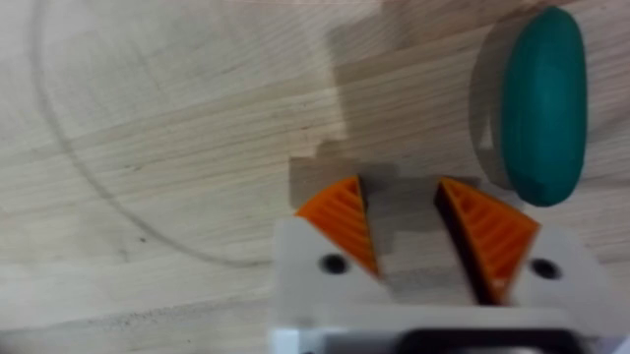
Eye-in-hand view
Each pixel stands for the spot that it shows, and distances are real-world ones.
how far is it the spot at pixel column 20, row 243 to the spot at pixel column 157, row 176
about 4.7 inches
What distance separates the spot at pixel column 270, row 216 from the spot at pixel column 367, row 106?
about 3.3 inches
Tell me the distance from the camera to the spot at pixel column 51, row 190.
about 8.3 inches
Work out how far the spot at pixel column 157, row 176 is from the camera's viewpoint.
about 7.9 inches
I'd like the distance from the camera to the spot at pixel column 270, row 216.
about 8.2 inches
